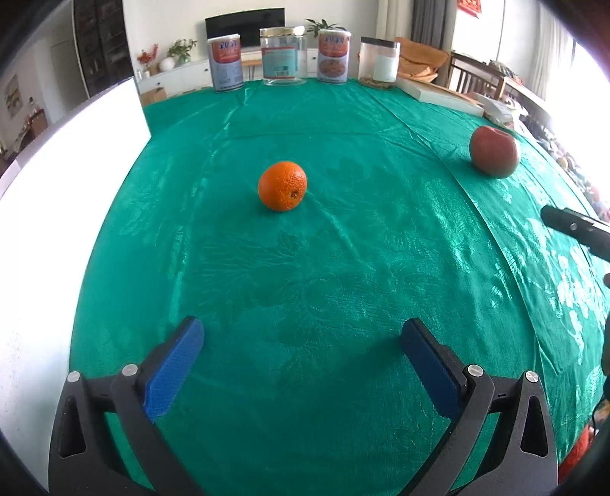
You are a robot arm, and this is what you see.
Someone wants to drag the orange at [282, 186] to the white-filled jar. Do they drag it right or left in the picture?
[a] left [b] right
b

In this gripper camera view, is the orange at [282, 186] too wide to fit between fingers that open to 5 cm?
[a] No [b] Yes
a

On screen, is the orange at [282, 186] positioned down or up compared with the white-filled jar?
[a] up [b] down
b

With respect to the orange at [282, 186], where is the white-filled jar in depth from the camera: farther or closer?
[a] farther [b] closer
a

